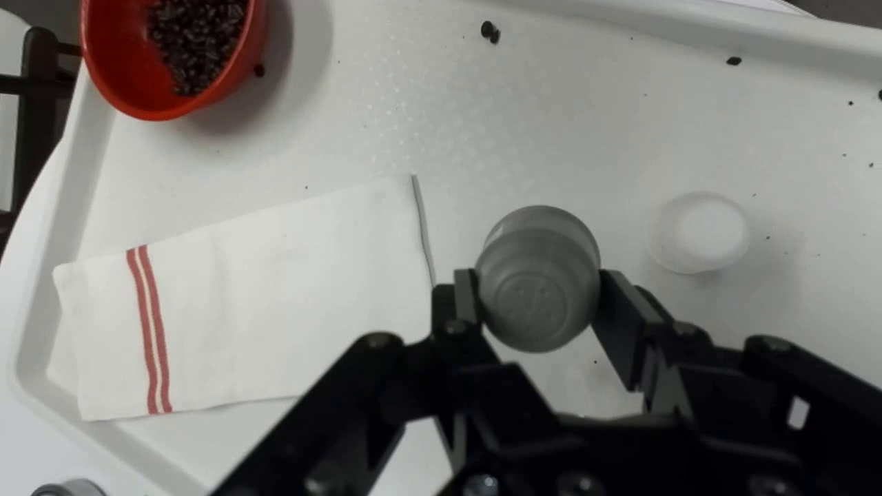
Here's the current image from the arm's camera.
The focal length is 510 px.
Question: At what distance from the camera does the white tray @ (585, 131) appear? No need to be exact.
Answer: I'd say 31cm.

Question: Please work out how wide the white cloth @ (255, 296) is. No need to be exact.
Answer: It's about 14cm across.

